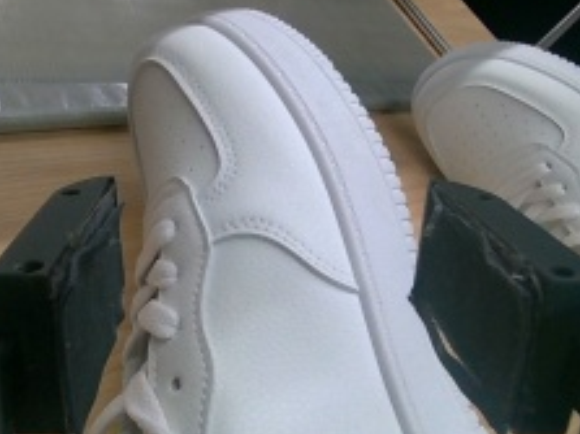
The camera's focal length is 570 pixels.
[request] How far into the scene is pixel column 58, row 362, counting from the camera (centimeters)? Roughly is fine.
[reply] Close to 7 cm.
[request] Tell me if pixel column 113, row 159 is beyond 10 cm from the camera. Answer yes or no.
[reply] Yes.
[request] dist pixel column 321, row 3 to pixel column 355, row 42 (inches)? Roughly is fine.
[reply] About 2 in apart.
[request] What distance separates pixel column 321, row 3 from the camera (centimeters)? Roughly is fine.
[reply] The camera is 48 cm from pixel column 321, row 3.
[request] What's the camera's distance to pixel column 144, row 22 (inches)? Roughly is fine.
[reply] Close to 13 in.
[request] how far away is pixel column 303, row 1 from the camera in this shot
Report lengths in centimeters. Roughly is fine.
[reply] Estimated at 47 cm.
